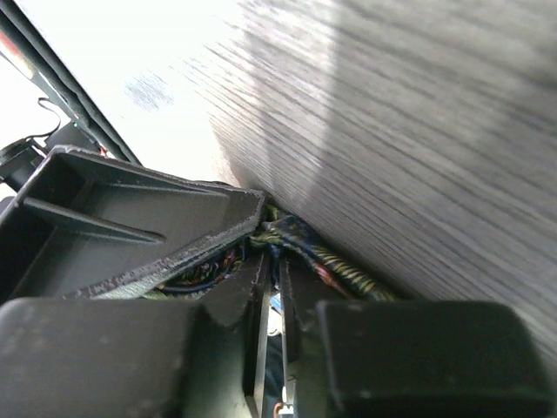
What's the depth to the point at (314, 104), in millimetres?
63 mm

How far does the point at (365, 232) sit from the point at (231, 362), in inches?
1.8 in

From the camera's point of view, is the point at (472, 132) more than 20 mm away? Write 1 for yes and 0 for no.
1

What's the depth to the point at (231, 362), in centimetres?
6.1 cm

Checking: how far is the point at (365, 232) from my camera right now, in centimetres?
8.7 cm

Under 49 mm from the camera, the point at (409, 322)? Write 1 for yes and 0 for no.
1

